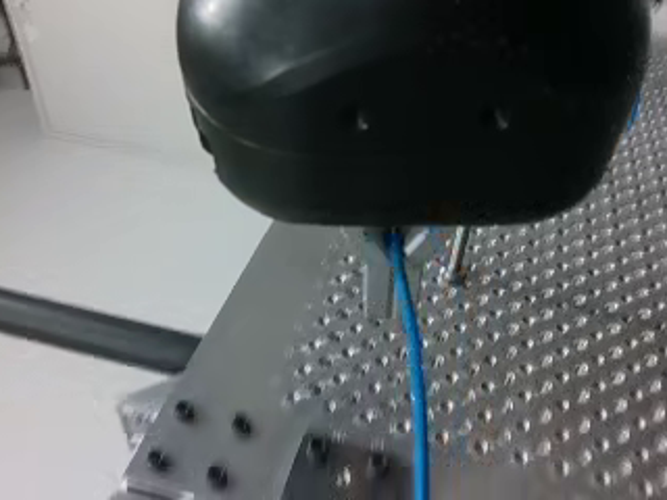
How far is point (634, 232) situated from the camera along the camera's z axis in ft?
1.521

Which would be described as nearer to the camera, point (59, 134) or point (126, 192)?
point (126, 192)

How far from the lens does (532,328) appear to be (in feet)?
1.263

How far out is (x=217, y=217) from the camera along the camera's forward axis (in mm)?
1529

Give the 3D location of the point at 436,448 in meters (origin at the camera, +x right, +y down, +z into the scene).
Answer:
(0.052, 0.101, 0.318)

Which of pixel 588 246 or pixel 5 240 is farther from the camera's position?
pixel 5 240

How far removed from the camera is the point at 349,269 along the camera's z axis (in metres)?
0.417

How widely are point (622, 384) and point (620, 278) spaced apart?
9.5 centimetres

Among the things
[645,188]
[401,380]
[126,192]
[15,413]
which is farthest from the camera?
[126,192]

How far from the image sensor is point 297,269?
414 millimetres

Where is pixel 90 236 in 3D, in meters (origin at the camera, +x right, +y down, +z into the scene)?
(-0.552, -0.031, 1.453)

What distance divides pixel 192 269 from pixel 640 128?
1.006 meters

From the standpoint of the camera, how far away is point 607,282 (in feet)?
1.381

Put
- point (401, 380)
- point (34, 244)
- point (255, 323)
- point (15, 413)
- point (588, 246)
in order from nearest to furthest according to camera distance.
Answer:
point (401, 380) < point (255, 323) < point (588, 246) < point (15, 413) < point (34, 244)

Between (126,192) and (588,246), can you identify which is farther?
(126,192)

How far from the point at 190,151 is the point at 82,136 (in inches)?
12.32

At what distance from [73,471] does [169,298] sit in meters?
0.388

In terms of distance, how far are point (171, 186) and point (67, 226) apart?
26.8cm

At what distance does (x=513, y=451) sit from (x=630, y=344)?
11.7cm

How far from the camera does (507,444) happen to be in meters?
0.322

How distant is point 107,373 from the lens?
119.6 centimetres

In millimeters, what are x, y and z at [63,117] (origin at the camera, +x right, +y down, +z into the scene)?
(-708, -347, 1687)

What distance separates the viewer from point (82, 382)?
1179 mm
